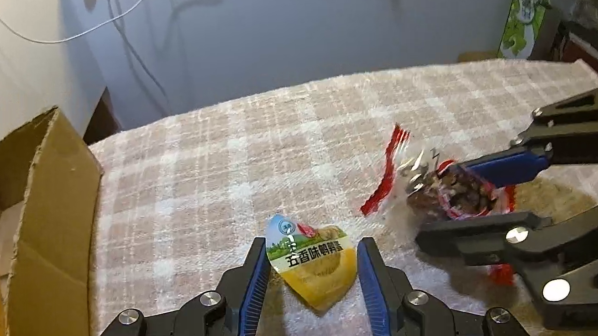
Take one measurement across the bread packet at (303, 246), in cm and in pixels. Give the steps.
Real size ≈ 4.5 cm
Opposite edges: (273, 216), (347, 290)
Size in pixels = √((347 − 273)² + (290 − 216)²) = 105 px
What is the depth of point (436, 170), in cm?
11.6
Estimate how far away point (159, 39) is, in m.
0.486
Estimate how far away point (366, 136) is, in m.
0.176
